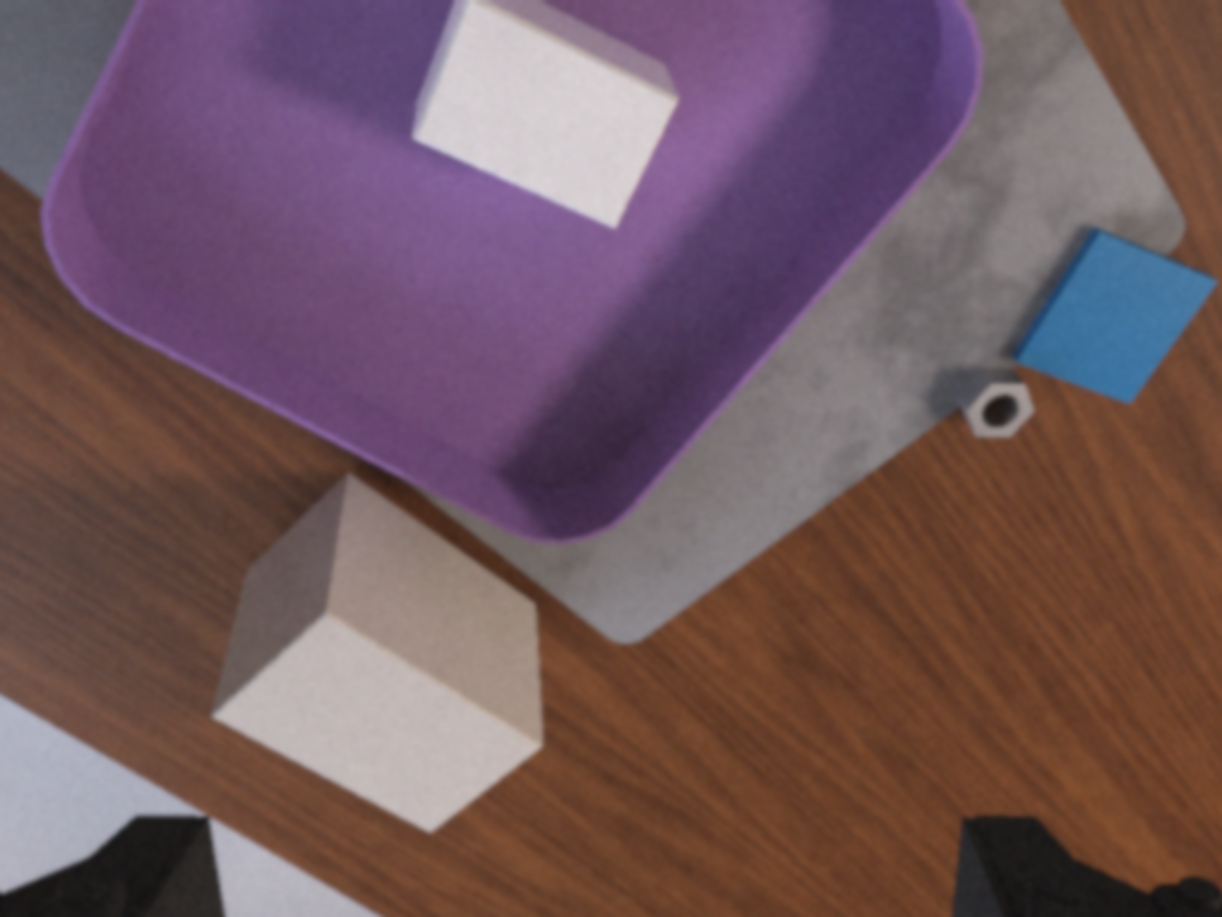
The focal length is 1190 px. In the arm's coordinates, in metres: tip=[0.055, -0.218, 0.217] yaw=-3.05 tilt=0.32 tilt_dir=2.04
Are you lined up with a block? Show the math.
Block: at (546, 104)
Going straight down, the gripper lands at: (525, 135)
Error right in the image ~ 0.008 m
Error up in the image ~ 0.009 m
Image right, in the arm's axes = (cos(yaw), sin(yaw)) = (cos(-3.05), sin(-3.05)) = (-0.996, -0.091)
Image up, in the arm's axes = (-sin(yaw), cos(yaw)) = (0.091, -0.996)
Move = error right * image right + error up * image up = 0.008 * (-0.996, -0.091) + 0.009 * (0.091, -0.996) = (-0.007, -0.010) m
Target = tip + move = (0.055, -0.218) + (-0.007, -0.010) = (0.048, -0.228) m
Length of the move = sqrt((-0.007)**2 + (-0.010)**2) = 0.012 m
Lined up (within 0.02 m)? 0.012 < 0.02, so yes
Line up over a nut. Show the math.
Nut: at (1004, 414)
Going straight down, the gripper lands at: (525, 135)
Error right in the image ~ 0.196 m
Error up in the image ~ -0.138 m
Image right, in the arm's axes = (cos(yaw), sin(yaw)) = (cos(-3.05), sin(-3.05)) = (-0.996, -0.091)
Image up, in the arm's axes = (-sin(yaw), cos(yaw)) = (0.091, -0.996)
Move = error right * image right + error up * image up = 0.196 * (-0.996, -0.091) + (-0.138) * (0.091, -0.996) = (-0.208, 0.120) m
Target = tip + move = (0.055, -0.218) + (-0.208, 0.120) = (-0.153, -0.098) m
Length of the move = sqrt((-0.208)**2 + 0.120**2) = 0.240 m
Already lined up (within 0.02 m)? 0.240 >= 0.02, so no
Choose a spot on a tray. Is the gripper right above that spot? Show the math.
Tray: at (476, 282)
Going straight down, the gripper lands at: (525, 135)
Error right in the image ~ -0.022 m
Error up in the image ~ -0.067 m
Image right, in the arm's axes = (cos(yaw), sin(yaw)) = (cos(-3.05), sin(-3.05)) = (-0.996, -0.091)
Image up, in the arm's axes = (-sin(yaw), cos(yaw)) = (0.091, -0.996)
Move = error right * image right + error up * image up = -0.022 * (-0.996, -0.091) + (-0.067) * (0.091, -0.996) = (0.016, 0.069) m
Target = tip + move = (0.055, -0.218) + (0.016, 0.069) = (0.071, -0.149) m
Length of the move = sqrt(0.016**2 + 0.069**2) = 0.071 m
Lined up (within 0.02 m)? 0.071 >= 0.02, so no
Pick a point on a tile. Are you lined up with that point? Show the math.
Tile: at (1112, 315)
Going straight down, the gripper lands at: (525, 135)
Error right in the image ~ 0.234 m
Error up in the image ~ -0.094 m
Image right, in the arm's axes = (cos(yaw), sin(yaw)) = (cos(-3.05), sin(-3.05)) = (-0.996, -0.091)
Image up, in the arm's axes = (-sin(yaw), cos(yaw)) = (0.091, -0.996)
Move = error right * image right + error up * image up = 0.234 * (-0.996, -0.091) + (-0.094) * (0.091, -0.996) = (-0.242, 0.072) m
Target = tip + move = (0.055, -0.218) + (-0.242, 0.072) = (-0.187, -0.146) m
Length of the move = sqrt((-0.242)**2 + 0.072**2) = 0.252 m
Lined up (within 0.02 m)? 0.252 >= 0.02, so no
